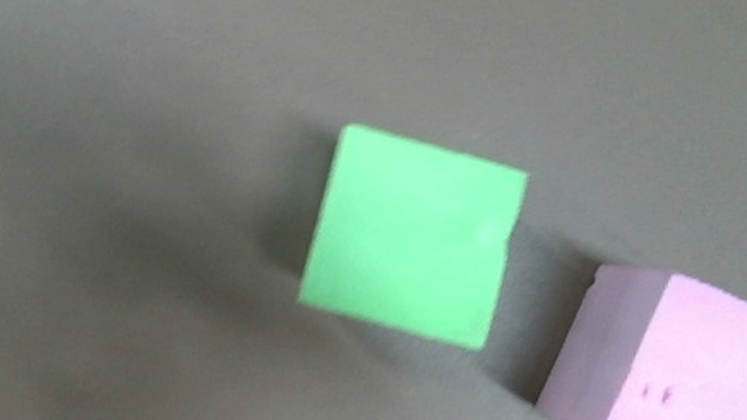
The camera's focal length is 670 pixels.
Q1. Direction check: does moving the green block at (418,216) to the pink block at (698,390) mean going left or right in the image?
A1. right

Q2. Considering only the image's vertical axis, to reach the green block at (418,216), which way does the pink block at (698,390) need to move?
A2. up

Q3. Compared with 92 mm, is the green block at (418,216) wider?
A3. no

